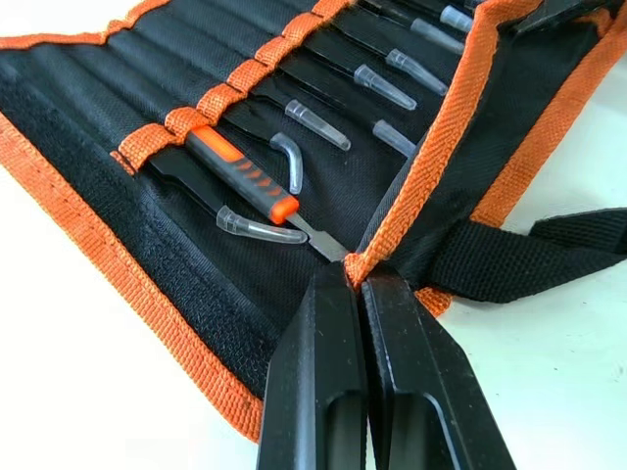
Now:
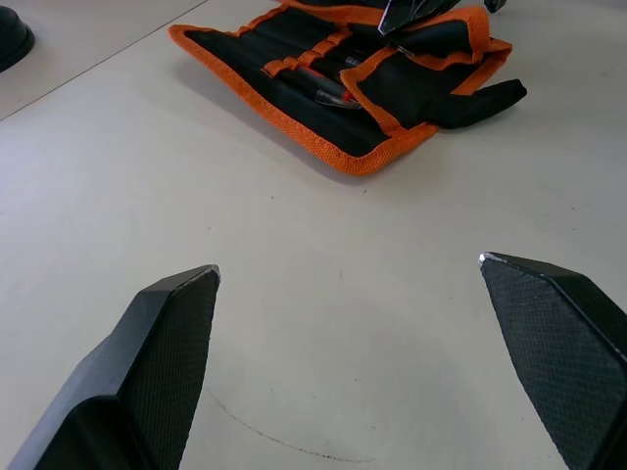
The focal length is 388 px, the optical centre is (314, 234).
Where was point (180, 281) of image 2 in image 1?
on the gripper
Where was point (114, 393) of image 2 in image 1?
on the gripper
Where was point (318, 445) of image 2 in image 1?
out of view
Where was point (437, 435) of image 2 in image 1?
out of view
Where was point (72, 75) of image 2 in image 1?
out of view
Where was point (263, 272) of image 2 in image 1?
out of view
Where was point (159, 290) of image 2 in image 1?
on the gripper
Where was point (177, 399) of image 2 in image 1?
on the gripper
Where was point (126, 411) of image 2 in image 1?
on the gripper
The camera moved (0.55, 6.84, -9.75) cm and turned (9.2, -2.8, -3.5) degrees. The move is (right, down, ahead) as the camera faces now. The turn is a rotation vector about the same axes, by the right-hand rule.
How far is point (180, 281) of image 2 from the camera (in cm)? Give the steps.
Match in image 1: it moves with the camera, so can't triangulate
Depth ≈ 8.1 cm
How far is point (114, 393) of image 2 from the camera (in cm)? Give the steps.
Match in image 1: it moves with the camera, so can't triangulate
Depth ≈ 5.5 cm
